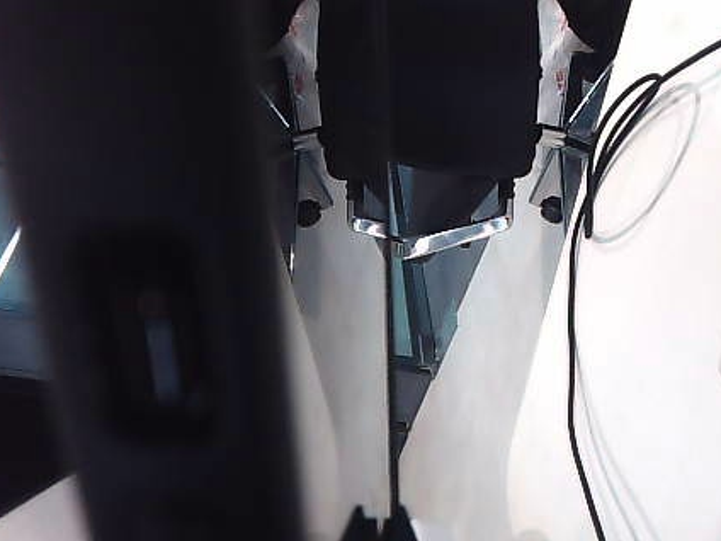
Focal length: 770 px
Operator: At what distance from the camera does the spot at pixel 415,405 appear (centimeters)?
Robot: Around 289.1 centimeters.
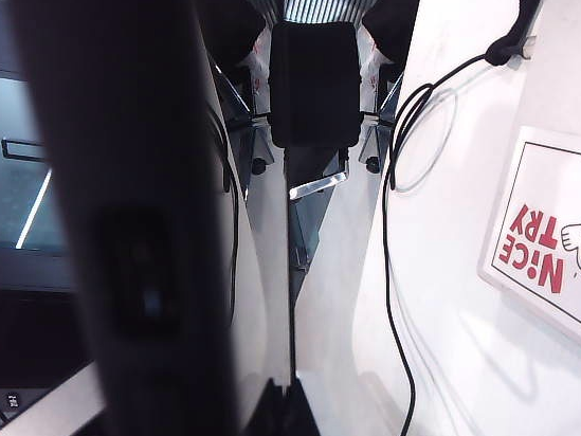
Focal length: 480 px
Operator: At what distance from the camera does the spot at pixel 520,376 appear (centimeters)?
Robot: Around 28.5 centimeters.
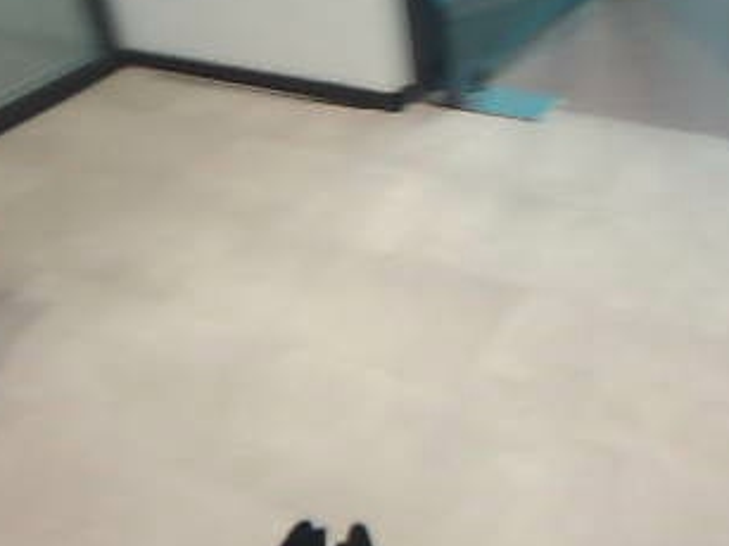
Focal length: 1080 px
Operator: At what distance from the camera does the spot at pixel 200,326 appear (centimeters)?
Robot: Around 202.1 centimeters.
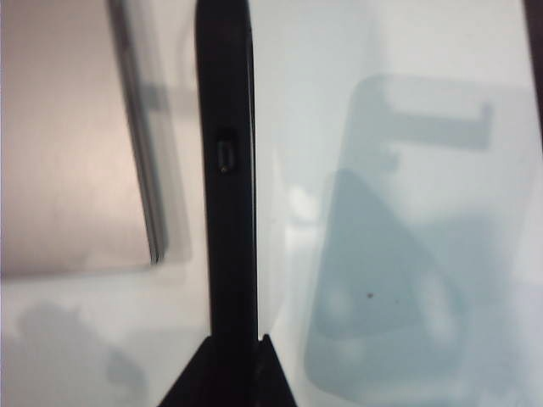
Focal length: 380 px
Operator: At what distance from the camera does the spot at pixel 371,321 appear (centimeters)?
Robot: Around 19.9 centimeters.
